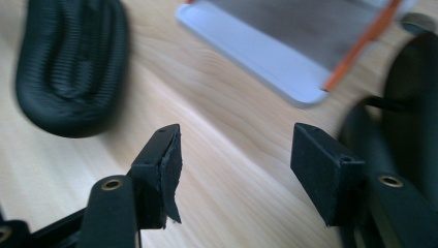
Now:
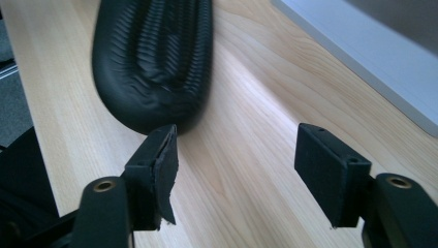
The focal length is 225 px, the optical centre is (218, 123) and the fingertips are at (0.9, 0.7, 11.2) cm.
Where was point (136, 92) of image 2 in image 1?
[51, 106]
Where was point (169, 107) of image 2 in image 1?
[81, 114]
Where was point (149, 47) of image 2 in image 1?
[62, 72]
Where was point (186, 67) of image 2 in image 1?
[98, 84]
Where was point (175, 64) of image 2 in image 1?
[87, 82]
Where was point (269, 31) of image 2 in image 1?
[177, 47]
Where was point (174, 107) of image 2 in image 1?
[85, 114]
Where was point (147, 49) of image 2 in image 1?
[60, 74]
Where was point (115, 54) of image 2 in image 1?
[30, 80]
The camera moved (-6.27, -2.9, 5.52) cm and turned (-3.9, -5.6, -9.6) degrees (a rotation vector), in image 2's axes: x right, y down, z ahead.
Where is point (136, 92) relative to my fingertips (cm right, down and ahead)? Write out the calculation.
Same point in image 1: (51, 106)
Lens distortion: small
With the camera's turn undone = (51, 106) rotated by (3.9, 5.6, 9.6) degrees = (87, 68)
Shift in x = 87 − 136 = -49 px
Pixels from centre = 87 − 218 = -131 px
Depth = (focal length × move right − pixels from centre × move ahead) / shift = (225 × (-6.27) − (-131) × 5.52) / (-49) = (-1410.75 − (-723.12)) / (-49) = -687.63 / (-49) = 14.0 cm
Right of the camera = (x − centre x) × depth / focal length = (136 − 218) × 14.0 / 225 = -5.1 cm
Down from the camera = (y − centre y) × depth / focal length = (92 − 123) × 14.0 / 225 = -1.9 cm
From the fingertips = (right, down, depth) − fingertips = (-5.1, -1.9, 14.0) − (0.9, 0.7, 11.2) = (-6.0, -2.6, 2.8) cm
Would closing now pinch that exact spot? no
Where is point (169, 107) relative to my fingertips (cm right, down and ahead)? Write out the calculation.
Same point in image 1: (81, 114)
Lens distortion: small
With the camera's turn undone = (81, 114) rotated by (3.9, 5.6, 9.6) degrees = (113, 80)
Shift in x = 113 − 169 = -56 px
Pixels from centre = 113 − 218 = -105 px
Depth = (focal length × move right − pixels from centre × move ahead) / shift = (225 × (-6.27) − (-105) × 5.52) / (-56) = (-1410.75 − (-579.6)) / (-56) = -831.15 / (-56) = 14.8 cm
Right of the camera = (x − centre x) × depth / focal length = (169 − 218) × 14.8 / 225 = -3.2 cm
Down from the camera = (y − centre y) × depth / focal length = (107 − 123) × 14.8 / 225 = -1.1 cm
From the fingertips = (right, down, depth) − fingertips = (-3.2, -1.1, 14.8) − (0.9, 0.7, 11.2) = (-4.1, -1.8, 3.6) cm
Would closing now pinch that exact spot? no
